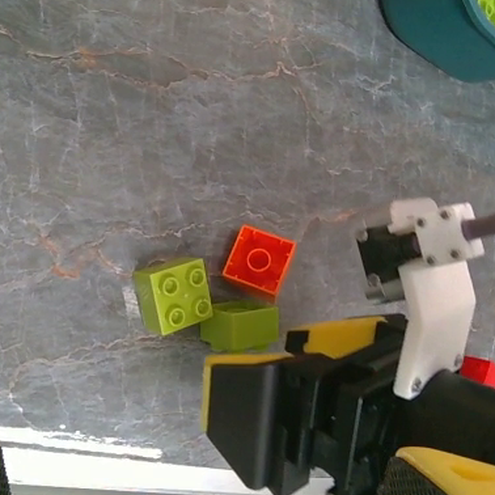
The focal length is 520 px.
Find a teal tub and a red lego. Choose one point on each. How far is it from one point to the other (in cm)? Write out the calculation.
Teal tub: at (432, 11), depth ≈ 31.2 cm
Red lego: at (261, 256), depth ≈ 28.6 cm
Offset across the image ≈ 18.6 cm
Depth offset = 31.2 - 28.6 = 2.6 cm
Total distance = √(offset across the image² + depth offset²) = √(18.6² + 2.6²) = 18.8 cm
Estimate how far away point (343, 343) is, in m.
0.282
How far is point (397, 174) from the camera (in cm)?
37.4
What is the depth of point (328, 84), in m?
0.329
